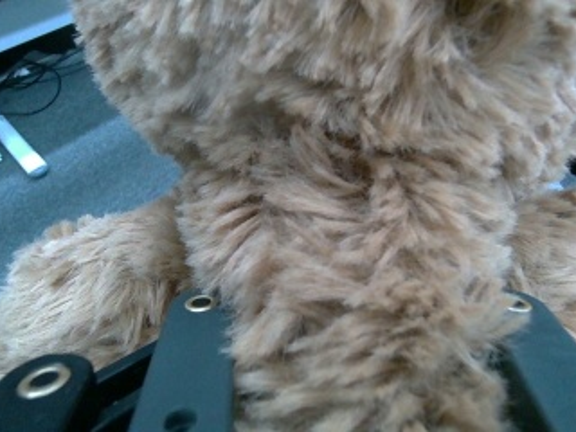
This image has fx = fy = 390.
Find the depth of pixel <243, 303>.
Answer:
That's 74 mm.
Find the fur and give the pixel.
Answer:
<364, 270>
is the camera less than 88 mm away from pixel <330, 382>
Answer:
Yes.
